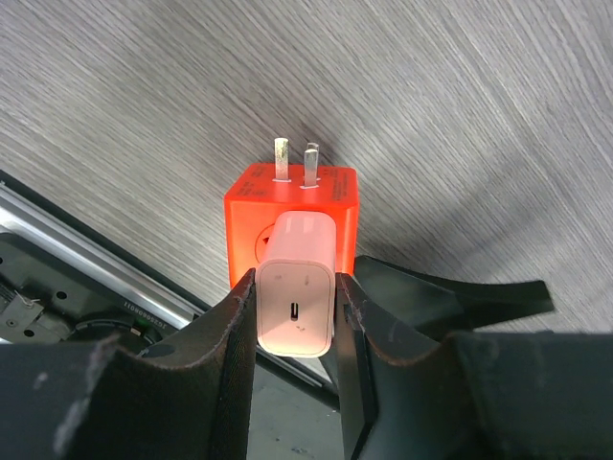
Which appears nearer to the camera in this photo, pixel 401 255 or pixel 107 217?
pixel 107 217

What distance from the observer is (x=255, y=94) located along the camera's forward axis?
20.5 centimetres

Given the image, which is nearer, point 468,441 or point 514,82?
point 468,441

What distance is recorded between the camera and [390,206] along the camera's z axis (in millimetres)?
245

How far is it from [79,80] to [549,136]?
27.5cm

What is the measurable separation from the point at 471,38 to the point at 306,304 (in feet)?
0.57

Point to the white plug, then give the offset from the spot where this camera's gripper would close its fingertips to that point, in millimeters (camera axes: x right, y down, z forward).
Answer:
[298,310], offset (0, 10, -13)

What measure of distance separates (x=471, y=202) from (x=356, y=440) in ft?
0.66

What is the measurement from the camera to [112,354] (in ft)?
0.13

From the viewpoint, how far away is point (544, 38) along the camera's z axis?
0.21 metres

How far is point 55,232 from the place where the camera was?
230 millimetres

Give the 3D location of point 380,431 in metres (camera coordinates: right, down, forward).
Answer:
(0.014, 0.037, 0.070)

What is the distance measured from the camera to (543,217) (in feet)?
0.86

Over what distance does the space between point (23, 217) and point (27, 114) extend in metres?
0.06

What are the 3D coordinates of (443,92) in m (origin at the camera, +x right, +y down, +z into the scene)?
(0.079, -0.081, 0.216)

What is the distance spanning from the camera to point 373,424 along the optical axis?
74 mm

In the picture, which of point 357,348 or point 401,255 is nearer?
point 357,348

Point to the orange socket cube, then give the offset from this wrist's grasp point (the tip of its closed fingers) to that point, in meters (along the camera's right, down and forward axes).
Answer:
[292, 196], offset (-0.003, -0.034, 0.024)

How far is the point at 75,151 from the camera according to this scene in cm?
20.8
